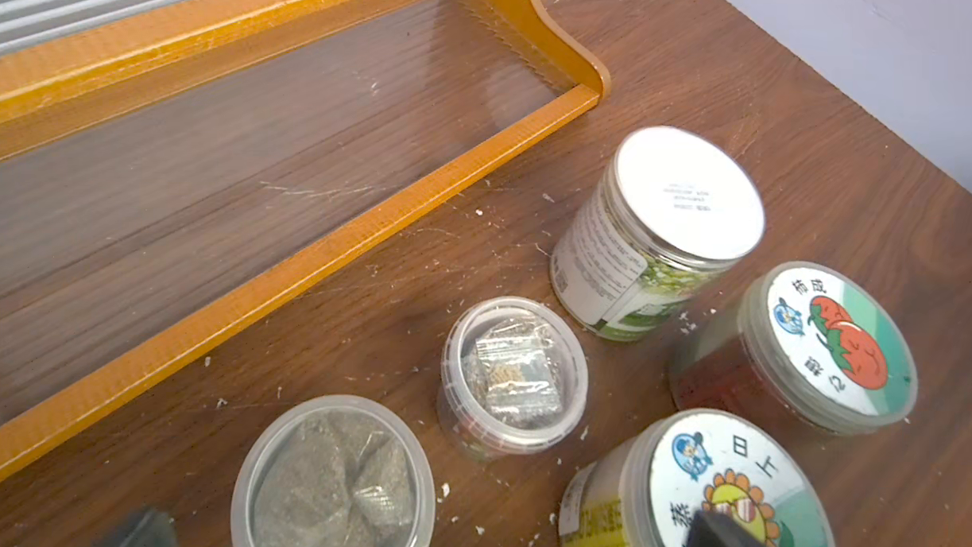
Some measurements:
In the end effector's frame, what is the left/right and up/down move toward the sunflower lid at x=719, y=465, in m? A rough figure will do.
right 0.12, then down 0.10
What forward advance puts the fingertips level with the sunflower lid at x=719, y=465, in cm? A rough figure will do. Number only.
9
